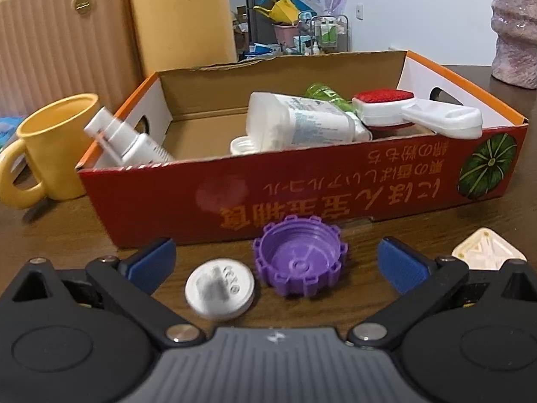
Query: Say the depth of the orange cardboard box located at (305, 192). Answer in a sentence.
Result: The depth at the orange cardboard box located at (305, 192) is 19.3 cm.
Query: Say the depth of the purple cap located at (300, 255). Answer in a sentence.
Result: The depth at the purple cap located at (300, 255) is 18.5 cm.
Query: Say the depth of the spray bottle located at (124, 141). Answer in a sentence.
Result: The depth at the spray bottle located at (124, 141) is 20.8 cm.
Query: Say the depth of the red-topped brush located at (386, 106). Answer in a sentence.
Result: The depth at the red-topped brush located at (386, 106) is 25.5 cm.
Query: Say the depth of the ribbed peach case located at (43, 33). Answer in a sentence.
Result: The depth at the ribbed peach case located at (43, 33) is 31.2 cm.
Query: Say the depth of the white round lid located at (221, 287). Answer in a sentence.
Result: The depth at the white round lid located at (221, 287) is 17.0 cm.
Query: Looking at the picture, what's the actual width of the purple cap located at (300, 255)? Answer in a sentence.
Result: The width across the purple cap located at (300, 255) works out to 5.4 cm.
Query: Estimate depth: the yellow mug located at (51, 149). Answer in a sentence.
Result: The yellow mug located at (51, 149) sits 23.4 cm from the camera.
